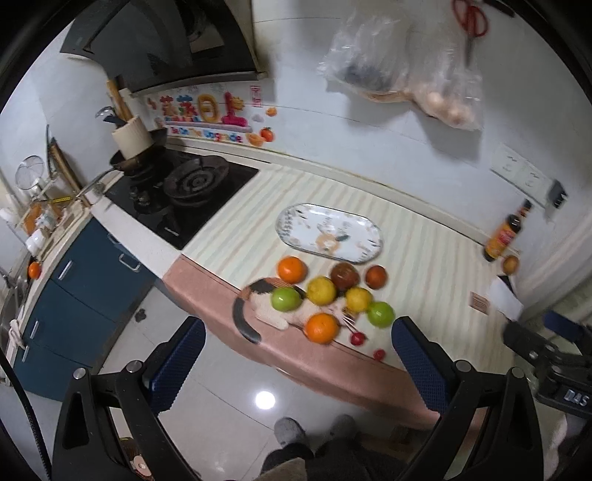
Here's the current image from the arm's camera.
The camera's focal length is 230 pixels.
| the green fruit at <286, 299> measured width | 6.5 centimeters |
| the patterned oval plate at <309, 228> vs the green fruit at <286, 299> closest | the green fruit |
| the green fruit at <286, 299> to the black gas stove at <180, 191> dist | 55.4 centimeters |
